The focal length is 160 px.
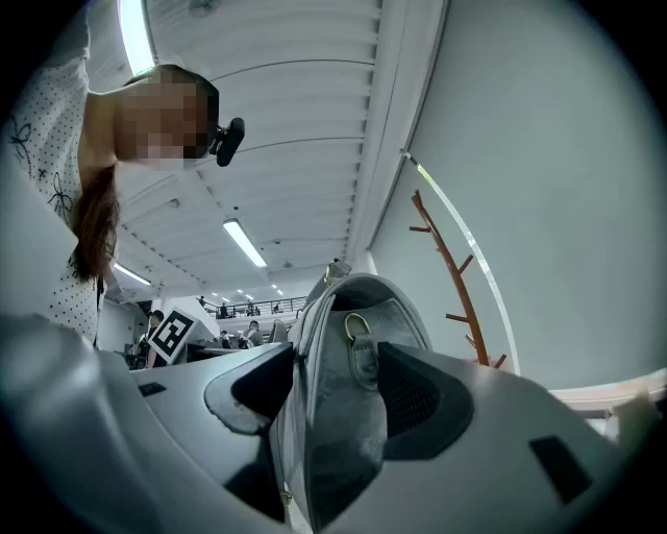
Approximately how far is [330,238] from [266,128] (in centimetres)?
198.0

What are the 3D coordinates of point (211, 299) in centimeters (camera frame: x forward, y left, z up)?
(372.0, 345.7, -91.8)

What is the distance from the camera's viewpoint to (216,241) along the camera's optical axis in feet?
7.50

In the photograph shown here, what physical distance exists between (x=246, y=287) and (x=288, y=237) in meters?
1.84

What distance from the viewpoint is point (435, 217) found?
1083 millimetres

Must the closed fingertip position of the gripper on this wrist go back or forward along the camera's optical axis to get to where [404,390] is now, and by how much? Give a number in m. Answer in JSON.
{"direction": "back", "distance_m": 0.046}

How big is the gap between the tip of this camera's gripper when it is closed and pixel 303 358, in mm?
24

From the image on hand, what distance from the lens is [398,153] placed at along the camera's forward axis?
1.25 m

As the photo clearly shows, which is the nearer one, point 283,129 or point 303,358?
point 303,358

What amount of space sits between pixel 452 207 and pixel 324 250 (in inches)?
98.64

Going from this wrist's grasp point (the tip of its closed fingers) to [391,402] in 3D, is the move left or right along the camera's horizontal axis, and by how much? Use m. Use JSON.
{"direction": "right", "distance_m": 0.039}

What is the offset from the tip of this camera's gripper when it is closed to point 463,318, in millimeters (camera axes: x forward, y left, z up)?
(332, -451, -124)

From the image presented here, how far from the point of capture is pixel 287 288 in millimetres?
3633

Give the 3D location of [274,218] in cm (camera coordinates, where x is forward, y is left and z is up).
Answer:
(215.4, 86.5, 70.8)

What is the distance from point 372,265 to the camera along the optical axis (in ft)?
8.90

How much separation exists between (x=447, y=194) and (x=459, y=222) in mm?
219

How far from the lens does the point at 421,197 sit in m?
1.19

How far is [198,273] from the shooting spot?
3.01 metres

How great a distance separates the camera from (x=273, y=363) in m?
0.07

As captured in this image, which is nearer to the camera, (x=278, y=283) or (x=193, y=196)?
(x=193, y=196)

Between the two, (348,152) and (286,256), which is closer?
(348,152)

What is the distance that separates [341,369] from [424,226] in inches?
56.91

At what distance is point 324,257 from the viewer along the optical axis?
3387 mm

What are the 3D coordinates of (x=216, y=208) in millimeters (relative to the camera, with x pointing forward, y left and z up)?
(1728, 1560, 783)

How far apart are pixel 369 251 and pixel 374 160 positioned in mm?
1634

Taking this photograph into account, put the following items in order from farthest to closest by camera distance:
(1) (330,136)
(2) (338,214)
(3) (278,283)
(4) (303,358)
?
(3) (278,283) > (2) (338,214) > (1) (330,136) > (4) (303,358)

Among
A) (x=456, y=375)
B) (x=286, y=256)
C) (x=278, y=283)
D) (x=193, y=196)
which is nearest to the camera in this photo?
(x=456, y=375)
